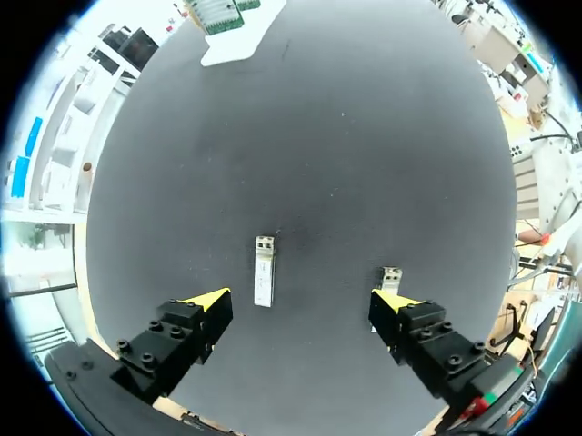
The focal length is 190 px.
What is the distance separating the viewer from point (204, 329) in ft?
0.224

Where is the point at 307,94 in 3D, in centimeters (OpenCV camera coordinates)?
(0.7, -12.4, 15.6)

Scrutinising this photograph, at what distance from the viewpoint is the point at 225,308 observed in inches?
3.71

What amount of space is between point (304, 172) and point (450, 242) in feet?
0.482

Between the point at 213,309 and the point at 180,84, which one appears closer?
the point at 213,309

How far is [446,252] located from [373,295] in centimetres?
9.4

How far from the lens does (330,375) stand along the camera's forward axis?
13.6 cm

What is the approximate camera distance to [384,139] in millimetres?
146

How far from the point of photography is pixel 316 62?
0.517 ft

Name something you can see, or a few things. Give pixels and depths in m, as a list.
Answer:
- optical module (265, 271): 0.141 m

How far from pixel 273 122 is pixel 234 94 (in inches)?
2.64

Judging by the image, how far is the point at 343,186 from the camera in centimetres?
14.7

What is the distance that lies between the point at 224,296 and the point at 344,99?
0.188 metres

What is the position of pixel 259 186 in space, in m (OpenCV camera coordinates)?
(-0.033, -0.029, 0.154)

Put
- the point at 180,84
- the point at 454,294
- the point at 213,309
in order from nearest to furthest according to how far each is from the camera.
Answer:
1. the point at 213,309
2. the point at 454,294
3. the point at 180,84

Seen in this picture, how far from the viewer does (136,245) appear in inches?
6.48

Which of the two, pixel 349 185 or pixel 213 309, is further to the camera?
pixel 349 185

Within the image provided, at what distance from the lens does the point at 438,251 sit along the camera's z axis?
5.29 inches
